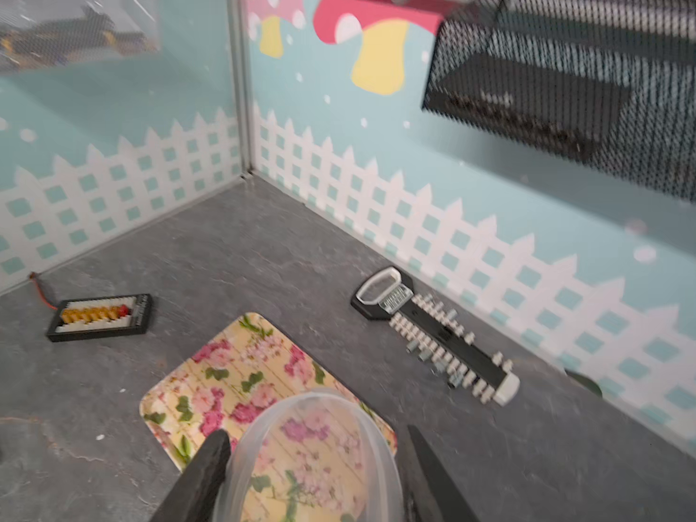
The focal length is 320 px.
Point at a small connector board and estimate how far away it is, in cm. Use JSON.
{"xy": [89, 318], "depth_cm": 51.2}
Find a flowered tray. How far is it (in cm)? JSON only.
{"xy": [250, 367], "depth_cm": 48.5}
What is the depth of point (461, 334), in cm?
54.5
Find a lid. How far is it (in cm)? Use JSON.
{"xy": [310, 501], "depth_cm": 8.4}
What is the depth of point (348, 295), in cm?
59.7
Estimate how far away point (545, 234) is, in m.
0.48
